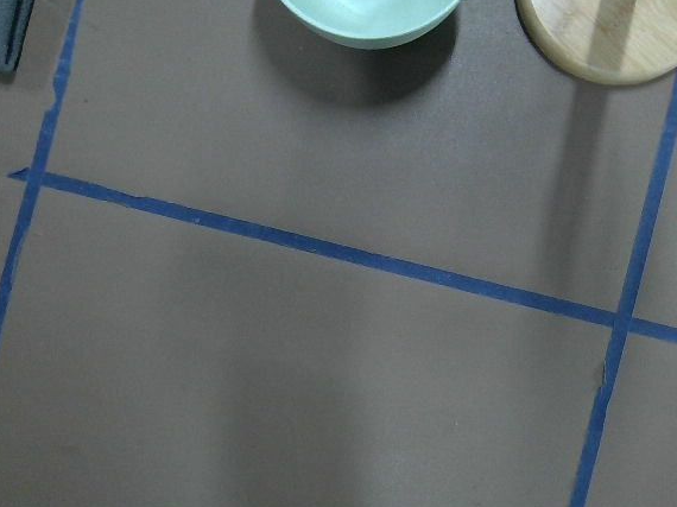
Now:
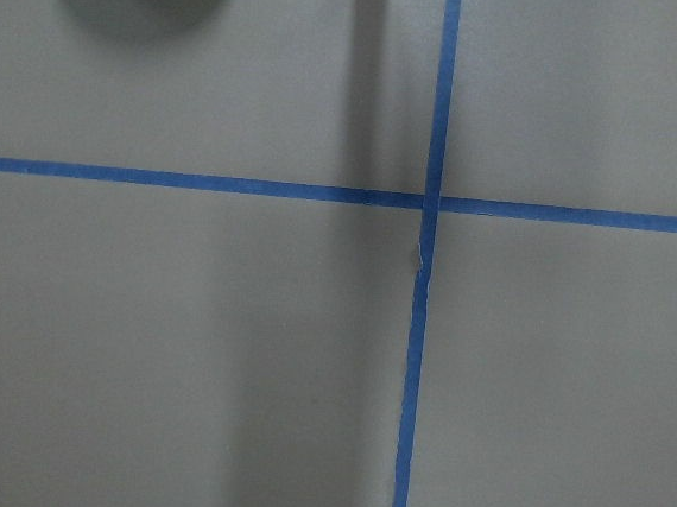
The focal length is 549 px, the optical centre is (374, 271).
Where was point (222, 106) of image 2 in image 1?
[421, 189]
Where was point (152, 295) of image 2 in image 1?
[320, 373]
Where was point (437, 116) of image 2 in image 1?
[641, 237]
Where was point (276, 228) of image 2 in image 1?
[460, 324]
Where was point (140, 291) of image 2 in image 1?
[308, 367]
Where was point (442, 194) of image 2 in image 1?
[634, 315]
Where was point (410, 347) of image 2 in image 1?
[581, 464]
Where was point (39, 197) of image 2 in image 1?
[210, 252]
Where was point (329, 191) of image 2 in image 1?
[520, 295]
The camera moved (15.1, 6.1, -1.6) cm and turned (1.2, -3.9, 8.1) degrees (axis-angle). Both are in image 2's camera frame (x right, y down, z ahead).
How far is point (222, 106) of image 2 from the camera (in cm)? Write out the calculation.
In image 1: (421, 189)
Lens distortion: small
Without the rotation = (421, 189) rotated by (-1.2, 3.9, -8.1) degrees = (447, 192)
Disparity in x = 447 - 222 = 225 px
Pixels from centre = 447 - 374 = 73 px
Depth = (focal length * move right - pixels from centre * move ahead) / disparity = (549 * 15.1 - 73 * (-1.6)) / 225 = (8289.9 - (-116.8)) / 225 = 8406.7 / 225 = 37.4 cm
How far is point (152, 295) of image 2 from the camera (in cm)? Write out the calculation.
In image 1: (320, 373)
Lens distortion: small
Without the rotation = (320, 373) rotated by (-1.2, 3.9, -8.1) degrees = (373, 389)
Disparity in x = 373 - 152 = 221 px
Pixels from centre = 373 - 374 = -1 px
Depth = (focal length * move right - pixels from centre * move ahead) / disparity = (549 * 15.1 - (-1) * (-1.6)) / 221 = (8289.9 - 1.6) / 221 = 8288.3 / 221 = 37.5 cm
